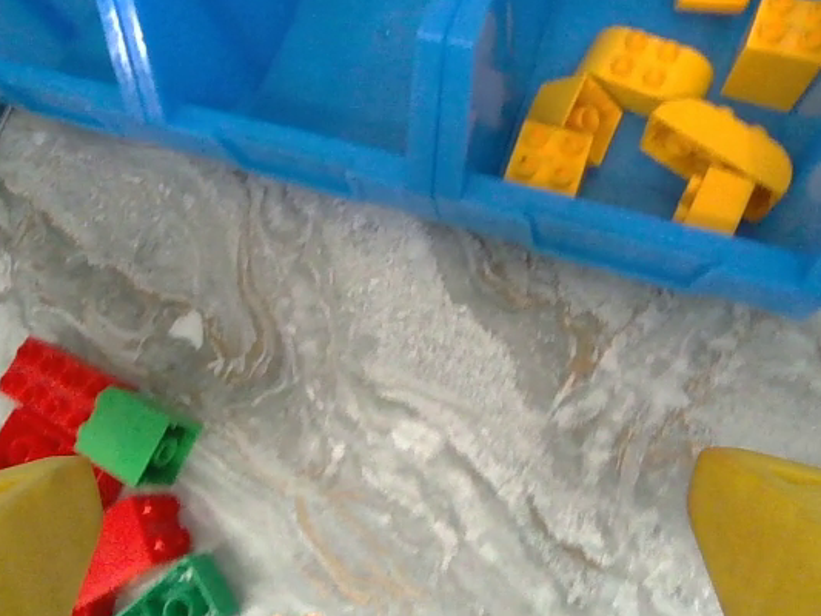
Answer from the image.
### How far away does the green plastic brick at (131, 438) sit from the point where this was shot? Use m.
0.269 metres

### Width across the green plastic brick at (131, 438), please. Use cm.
4.8 centimetres

